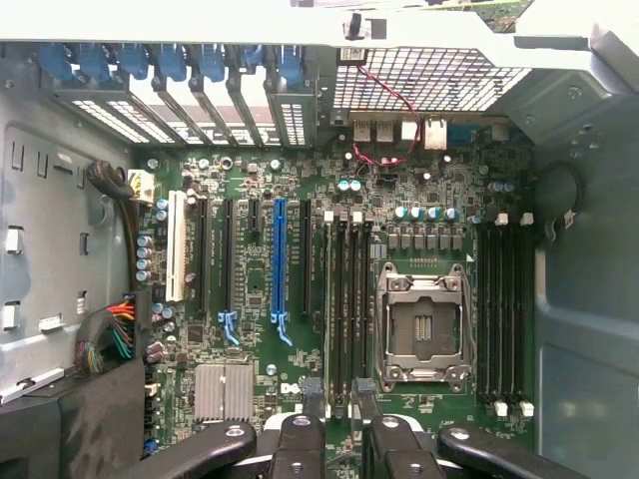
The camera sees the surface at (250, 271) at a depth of 32.0 cm.
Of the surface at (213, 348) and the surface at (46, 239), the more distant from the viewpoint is the surface at (213, 348).
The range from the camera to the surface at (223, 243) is 31.4 cm.
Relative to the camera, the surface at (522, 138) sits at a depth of 32.6 cm.
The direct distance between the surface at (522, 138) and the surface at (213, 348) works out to 30.9 cm.
